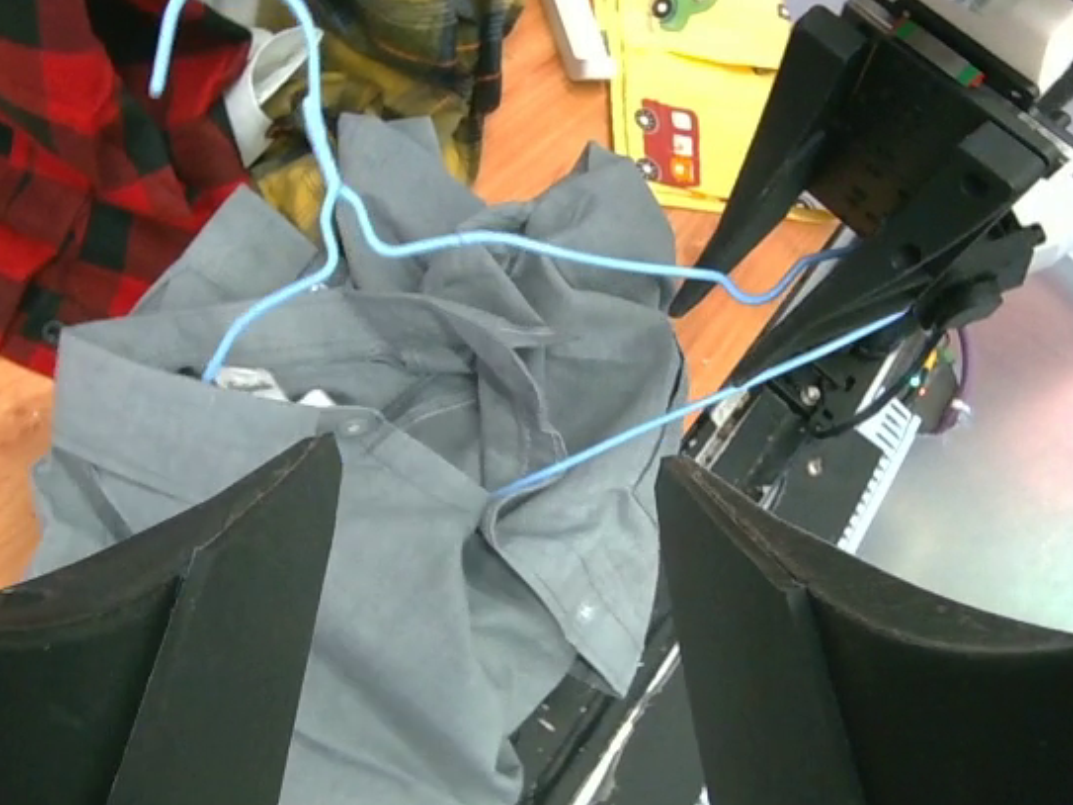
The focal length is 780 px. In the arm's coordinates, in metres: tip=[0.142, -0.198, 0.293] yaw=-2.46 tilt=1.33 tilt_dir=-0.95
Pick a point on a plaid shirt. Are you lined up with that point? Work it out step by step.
Plaid shirt: pixel (8, 12)
Spot straight below the gripper: (379, 598)
Gap right in the image: about -0.157 m
Gap up in the image: about 0.173 m
Image right, in the arm's axes = (cos(yaw), sin(yaw)) = (cos(-2.46), sin(-2.46)) = (-0.777, -0.630)
Image up, in the arm's axes = (-sin(yaw), cos(yaw)) = (0.630, -0.777)
Move = gap right * image right + gap up * image up = -0.157 * (-0.777, -0.630) + 0.173 * (0.630, -0.777) = (0.231, -0.036) m
Goal = tip + move = (0.142, -0.198) + (0.231, -0.036) = (0.373, -0.234) m
Length of the move = sqrt(0.231^2 + (-0.036)^2) = 0.234 m
Lined up (within 0.02 m)? 0.234 >= 0.02, so no
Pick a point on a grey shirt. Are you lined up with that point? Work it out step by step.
Grey shirt: pixel (471, 364)
Spot straight below the gripper: (379, 598)
Gap right in the image: about 0.039 m
Gap up in the image: about 0.119 m
Image right, in the arm's axes = (cos(yaw), sin(yaw)) = (cos(-2.46), sin(-2.46)) = (-0.777, -0.630)
Image up, in the arm's axes = (-sin(yaw), cos(yaw)) = (0.630, -0.777)
Move = gap right * image right + gap up * image up = 0.039 * (-0.777, -0.630) + 0.119 * (0.630, -0.777) = (0.045, -0.117) m
Goal = tip + move = (0.142, -0.198) + (0.045, -0.117) = (0.187, -0.315) m
Length of the move = sqrt(0.045^2 + (-0.117)^2) = 0.125 m
Lined up (within 0.02 m)? 0.125 >= 0.02, so no
